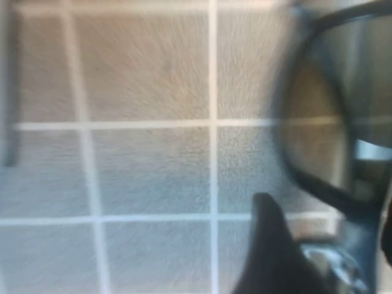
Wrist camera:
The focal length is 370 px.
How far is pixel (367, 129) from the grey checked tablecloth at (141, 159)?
They're about 91 mm apart.

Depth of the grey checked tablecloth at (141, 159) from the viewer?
It's roughly 151 mm from the lens.

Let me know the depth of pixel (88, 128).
Roughly 146 mm from the viewpoint.

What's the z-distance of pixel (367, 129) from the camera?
Depth: 146 mm.

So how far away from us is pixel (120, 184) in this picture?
154 mm.

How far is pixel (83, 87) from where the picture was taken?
It's 140 mm away.

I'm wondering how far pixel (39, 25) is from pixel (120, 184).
It's about 67 mm.

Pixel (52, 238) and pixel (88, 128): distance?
Somewhere around 54 mm.

